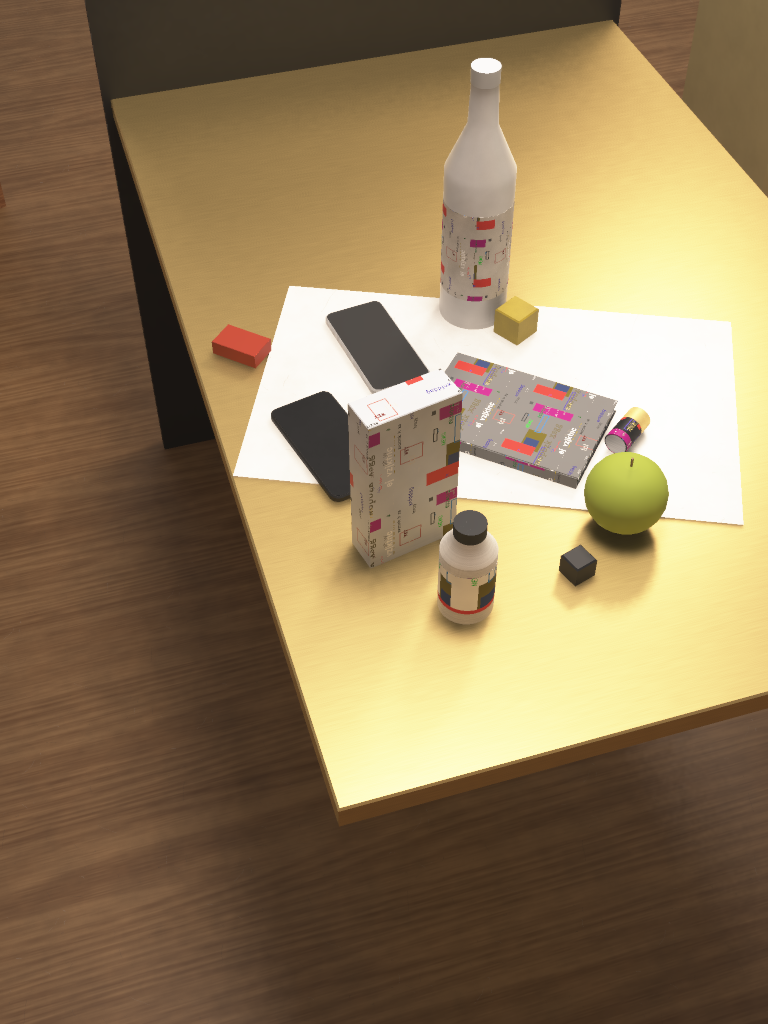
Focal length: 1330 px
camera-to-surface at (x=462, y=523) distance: 1.15 meters
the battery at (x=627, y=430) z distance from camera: 1.35 meters
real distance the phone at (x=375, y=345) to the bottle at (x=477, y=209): 0.19 meters
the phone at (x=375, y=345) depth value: 1.47 meters
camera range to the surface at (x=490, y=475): 1.34 meters
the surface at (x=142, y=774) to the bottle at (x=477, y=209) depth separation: 0.51 meters
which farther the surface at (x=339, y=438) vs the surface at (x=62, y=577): the surface at (x=62, y=577)
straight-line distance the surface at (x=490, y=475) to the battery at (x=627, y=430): 0.15 meters
